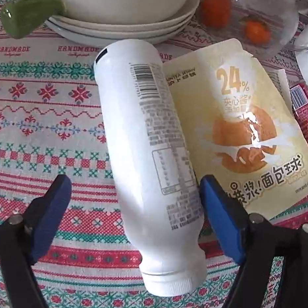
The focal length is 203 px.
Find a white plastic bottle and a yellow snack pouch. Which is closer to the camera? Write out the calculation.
White plastic bottle: pixel (152, 155), depth ≈ 10.1 cm
Yellow snack pouch: pixel (238, 129), depth ≈ 13.8 cm
Compare the depths: 10.1 < 13.8
Closer to the camera: white plastic bottle
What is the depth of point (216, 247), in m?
0.126
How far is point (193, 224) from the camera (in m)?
0.091
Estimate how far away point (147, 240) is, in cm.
9.2
